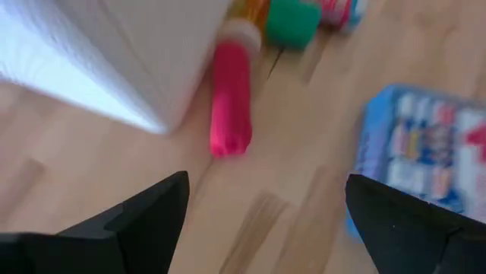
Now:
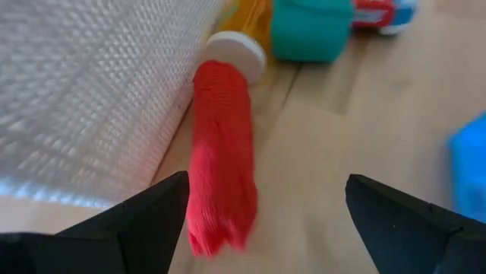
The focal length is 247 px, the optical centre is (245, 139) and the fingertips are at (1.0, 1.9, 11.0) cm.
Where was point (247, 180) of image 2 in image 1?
[247, 113]
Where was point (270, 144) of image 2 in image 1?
[260, 100]
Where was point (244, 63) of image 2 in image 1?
[246, 43]
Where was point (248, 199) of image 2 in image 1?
[248, 125]
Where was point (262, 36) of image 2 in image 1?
[259, 27]
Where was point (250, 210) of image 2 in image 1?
[249, 132]
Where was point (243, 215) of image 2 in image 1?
[245, 135]
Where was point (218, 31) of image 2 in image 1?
[230, 21]
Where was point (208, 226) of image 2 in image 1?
[226, 139]
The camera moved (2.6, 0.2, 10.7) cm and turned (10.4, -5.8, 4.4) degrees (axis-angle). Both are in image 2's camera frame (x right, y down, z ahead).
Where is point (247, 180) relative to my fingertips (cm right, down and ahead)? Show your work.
Match in image 1: (247, 113)
Lens distortion: small
Corrected for the turn = (247, 113) rotated by (-10.4, 5.8, -4.4) degrees = (272, 157)
Parallax in x = 272 - 247 = 25 px
Pixels from centre = 272 - 245 = 27 px
Depth = (focal length · move right - pixels from centre · move ahead) / parallax = (247 · 2.6 - 27 · 10.7) / 25 = (642.2 - 288.9) / 25 = 353.3 / 25 = 14.1 cm
Right of the camera = (x - centre x) · depth / focal length = (247 - 245) · 14.1 / 247 = 0.1 cm
Down from the camera = (y - centre y) · depth / focal length = (180 - 139) · 14.1 / 247 = 2.3 cm
From the fingertips = (right, down, depth) - fingertips = (0.1, 2.3, 14.1) - (1.0, 1.9, 11.0) = (-0.9, 0.4, 3.1) cm
Between the fingers? no
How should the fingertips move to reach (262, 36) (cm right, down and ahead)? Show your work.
Match in image 1: (259, 27)
Lens distortion: small
Corrected for the turn = (259, 27) rotated by (-10.4, 5.8, -4.4) degrees = (276, 75)
Parallax in y = 75 - 36 = 39 px
Pixels from centre = 75 - 139 = -64 px
Depth = (focal length · move down - pixels from centre · move ahead) / parallax = (247 · 0.2 - (-64) · 10.7) / 39 = (49.4 - (-684.8)) / 39 = 734.2 / 39 = 18.8 cm
Right of the camera = (x - centre x) · depth / focal length = (262 - 245) · 18.8 / 247 = 1.3 cm
Down from the camera = (y - centre y) · depth / focal length = (36 - 139) · 18.8 / 247 = -7.8 cm
From the fingertips = (right, down, depth) - fingertips = (1.3, -7.8, 18.8) - (1.0, 1.9, 11.0) = (0.3, -9.7, 7.8) cm
Between the fingers? no
